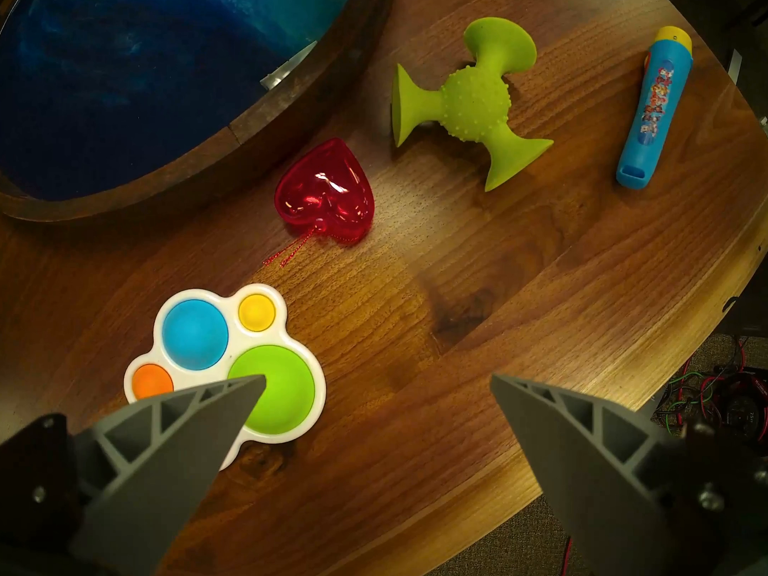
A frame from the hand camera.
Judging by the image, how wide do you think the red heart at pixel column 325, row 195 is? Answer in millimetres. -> 53 millimetres.
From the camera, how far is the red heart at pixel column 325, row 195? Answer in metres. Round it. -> 0.21 metres.
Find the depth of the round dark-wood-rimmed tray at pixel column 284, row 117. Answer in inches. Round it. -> 8 inches.
